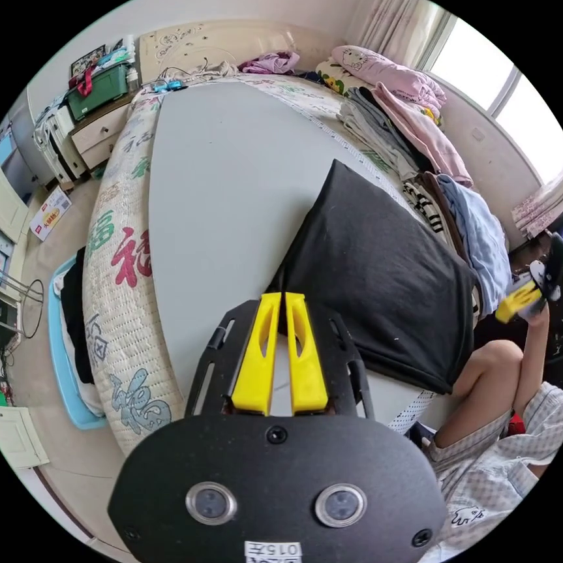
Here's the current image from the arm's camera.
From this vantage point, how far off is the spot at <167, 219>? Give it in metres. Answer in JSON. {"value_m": 0.231}
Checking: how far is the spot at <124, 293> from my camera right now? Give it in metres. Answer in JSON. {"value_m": 0.193}
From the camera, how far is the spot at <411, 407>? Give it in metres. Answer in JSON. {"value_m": 0.176}
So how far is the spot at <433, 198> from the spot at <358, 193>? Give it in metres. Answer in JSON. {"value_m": 0.300}
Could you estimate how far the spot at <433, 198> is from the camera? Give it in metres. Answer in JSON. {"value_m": 0.348}
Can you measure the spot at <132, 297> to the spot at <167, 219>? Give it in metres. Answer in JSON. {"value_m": 0.122}
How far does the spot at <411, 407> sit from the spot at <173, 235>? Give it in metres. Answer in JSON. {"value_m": 0.409}
